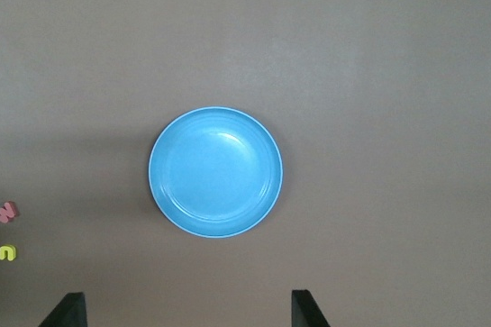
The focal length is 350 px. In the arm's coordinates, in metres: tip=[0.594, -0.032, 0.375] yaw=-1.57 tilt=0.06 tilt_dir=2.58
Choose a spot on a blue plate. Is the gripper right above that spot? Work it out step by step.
Blue plate: at (215, 165)
Spot straight below the gripper: (211, 166)
Error right in the image ≈ 0.007 m
Error up in the image ≈ 0.002 m
Image right, in the arm's axes = (cos(yaw), sin(yaw)) = (cos(-1.57), sin(-1.57)) = (0.001, -1.000)
Image up, in the arm's axes = (-sin(yaw), cos(yaw)) = (1.000, 0.001)
Move = error right * image right + error up * image up = 0.007 * (0.001, -1.000) + 0.002 * (1.000, 0.001) = (0.002, -0.007) m
Goal = tip + move = (0.594, -0.032) + (0.002, -0.007) = (0.596, -0.039) m
Length of the move = sqrt(0.002^2 + (-0.007)^2) = 0.007 m
Lined up (within 0.02 m)? 0.007 < 0.02, so yes
